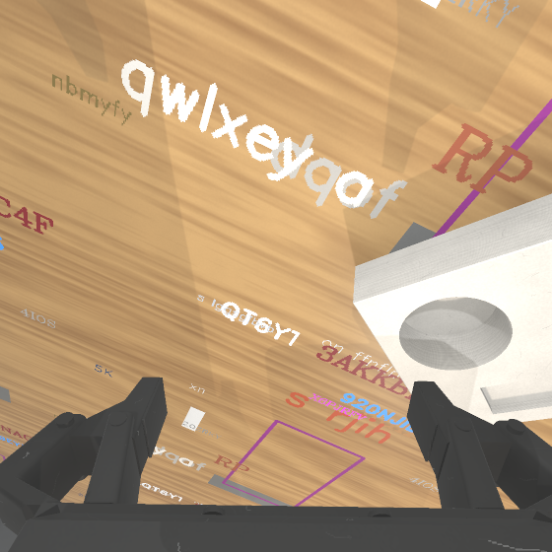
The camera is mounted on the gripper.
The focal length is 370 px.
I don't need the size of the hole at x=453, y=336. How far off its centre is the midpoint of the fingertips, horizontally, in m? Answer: 0.060 m
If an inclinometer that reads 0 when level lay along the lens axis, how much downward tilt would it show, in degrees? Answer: 51°
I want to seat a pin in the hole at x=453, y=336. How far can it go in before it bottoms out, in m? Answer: 0.021 m
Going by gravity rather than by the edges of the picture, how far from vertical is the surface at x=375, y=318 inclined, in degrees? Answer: 90°
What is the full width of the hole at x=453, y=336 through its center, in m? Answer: 0.042 m
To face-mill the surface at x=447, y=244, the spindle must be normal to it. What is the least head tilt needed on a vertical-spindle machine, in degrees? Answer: 90°
